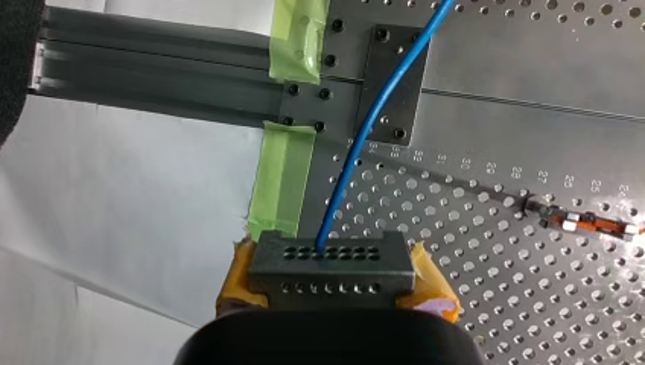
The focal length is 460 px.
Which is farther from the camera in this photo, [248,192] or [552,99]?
[248,192]

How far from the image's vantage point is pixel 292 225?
0.427 meters

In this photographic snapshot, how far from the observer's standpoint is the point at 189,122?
0.449 metres

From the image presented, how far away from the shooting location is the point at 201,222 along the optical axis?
45.2cm

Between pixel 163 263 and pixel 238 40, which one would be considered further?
pixel 163 263

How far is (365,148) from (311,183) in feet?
0.196

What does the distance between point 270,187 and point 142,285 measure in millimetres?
175

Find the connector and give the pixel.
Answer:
[332, 266]

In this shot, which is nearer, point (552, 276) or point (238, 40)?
point (552, 276)

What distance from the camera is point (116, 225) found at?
1.579 feet

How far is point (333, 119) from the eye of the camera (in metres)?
0.413

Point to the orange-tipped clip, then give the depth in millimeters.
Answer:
(581, 222), 222 millimeters

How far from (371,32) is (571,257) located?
250 millimetres

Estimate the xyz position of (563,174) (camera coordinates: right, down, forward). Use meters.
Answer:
(0.192, -0.017, 0.369)

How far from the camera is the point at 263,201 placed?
0.433 meters

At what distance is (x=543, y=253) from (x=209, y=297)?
12.09 inches

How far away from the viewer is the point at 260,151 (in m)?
0.432

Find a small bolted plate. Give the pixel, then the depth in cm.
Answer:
(405,104), 39.3 cm

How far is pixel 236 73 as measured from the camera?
44.2 centimetres

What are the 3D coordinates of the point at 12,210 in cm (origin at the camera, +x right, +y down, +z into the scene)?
(-35.4, 1.7, 52.2)
